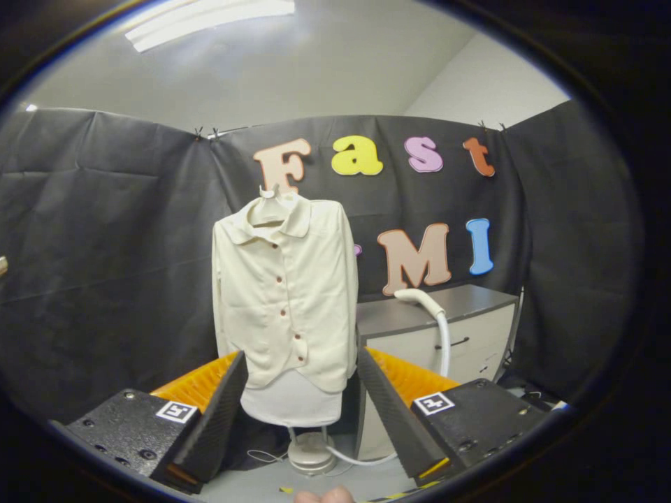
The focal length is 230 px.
<question>Which of point (473,186) and the cream button-up shirt @ (284,300) is at the front, depth-wise? Answer in a sentence.</question>
<answer>Of point (473,186) and the cream button-up shirt @ (284,300), the lower depth value goes to the cream button-up shirt @ (284,300).</answer>
<question>the depth at the grey cabinet @ (409,351)? Answer in a sentence.</question>
<answer>From the lens, the grey cabinet @ (409,351) is about 21.0 inches away.</answer>
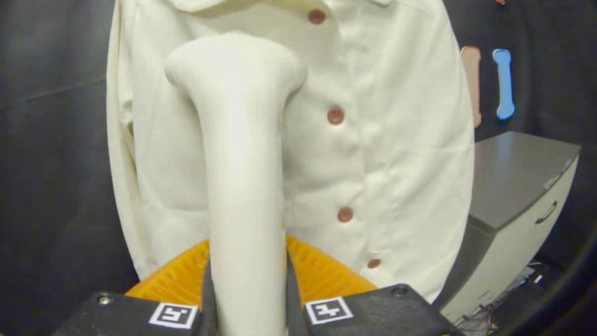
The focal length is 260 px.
<question>Which of point (331,108) and point (143,305) is at the front, depth-wise? Answer in a sentence.</question>
<answer>Of point (331,108) and point (143,305), the lower depth value goes to point (143,305).</answer>
<question>the depth at the cream buttoned shirt @ (388,155)? Answer in a sentence.</question>
<answer>From the lens, the cream buttoned shirt @ (388,155) is about 9.1 inches away.</answer>
